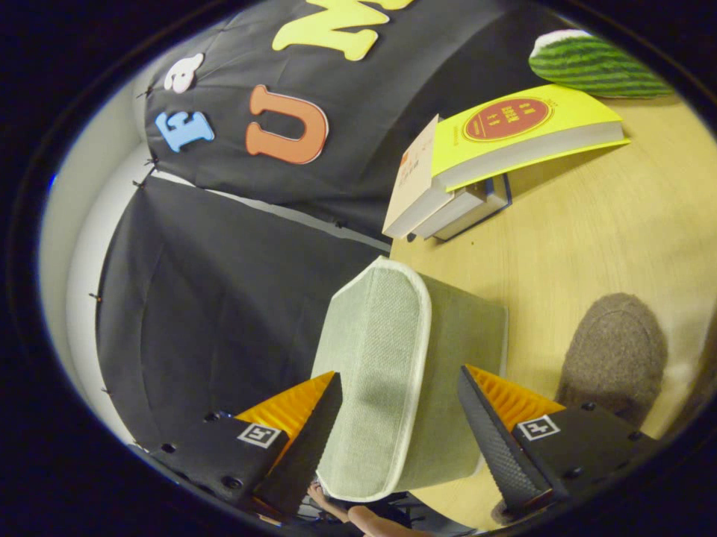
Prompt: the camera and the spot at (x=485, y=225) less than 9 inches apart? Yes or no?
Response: no

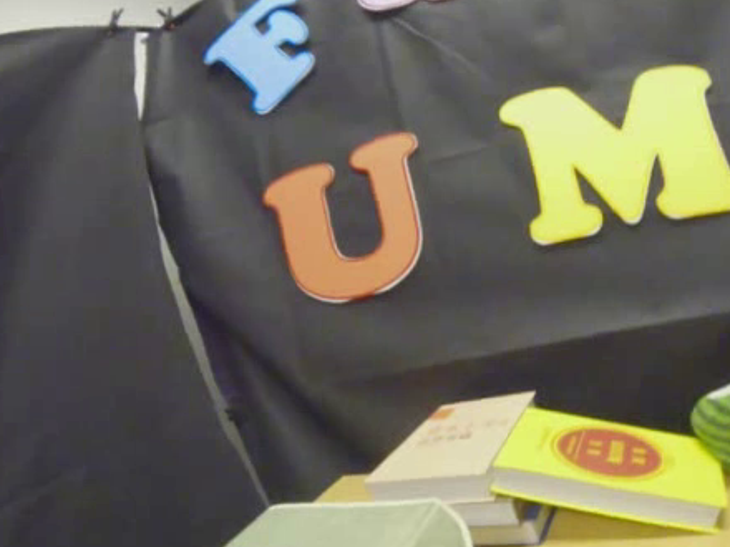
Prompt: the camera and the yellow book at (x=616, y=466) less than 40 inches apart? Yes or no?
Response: yes

